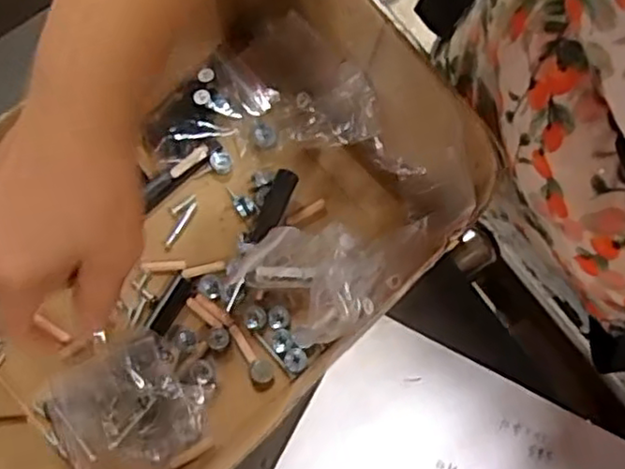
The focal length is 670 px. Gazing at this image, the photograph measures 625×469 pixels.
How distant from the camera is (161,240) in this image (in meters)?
0.436

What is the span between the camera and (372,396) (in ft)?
1.365

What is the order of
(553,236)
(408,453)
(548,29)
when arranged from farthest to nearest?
1. (408,453)
2. (553,236)
3. (548,29)

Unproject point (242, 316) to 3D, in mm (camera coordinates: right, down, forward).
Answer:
(-45, 53, 424)

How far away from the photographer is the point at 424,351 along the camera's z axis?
1.386ft

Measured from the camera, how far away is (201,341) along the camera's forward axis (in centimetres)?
42.0

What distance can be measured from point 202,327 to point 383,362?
0.118 meters

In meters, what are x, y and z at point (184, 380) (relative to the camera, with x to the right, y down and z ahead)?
(-0.080, 0.091, 0.409)

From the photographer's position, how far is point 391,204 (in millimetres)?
440

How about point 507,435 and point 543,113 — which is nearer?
point 543,113

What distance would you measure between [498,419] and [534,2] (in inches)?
9.53

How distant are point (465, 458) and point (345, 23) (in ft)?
0.890

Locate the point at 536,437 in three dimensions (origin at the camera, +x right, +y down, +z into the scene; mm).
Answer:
(140, 127, 410)

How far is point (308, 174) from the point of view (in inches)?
17.70

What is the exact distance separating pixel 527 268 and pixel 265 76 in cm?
21.5

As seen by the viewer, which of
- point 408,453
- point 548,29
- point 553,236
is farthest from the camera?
point 408,453

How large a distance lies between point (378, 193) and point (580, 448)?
20.5cm

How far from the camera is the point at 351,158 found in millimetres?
448

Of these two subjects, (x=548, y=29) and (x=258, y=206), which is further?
(x=258, y=206)

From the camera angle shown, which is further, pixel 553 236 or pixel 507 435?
pixel 507 435

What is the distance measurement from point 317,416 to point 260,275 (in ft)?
0.312

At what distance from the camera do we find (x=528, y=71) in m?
0.315

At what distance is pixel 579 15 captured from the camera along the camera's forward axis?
0.251 m
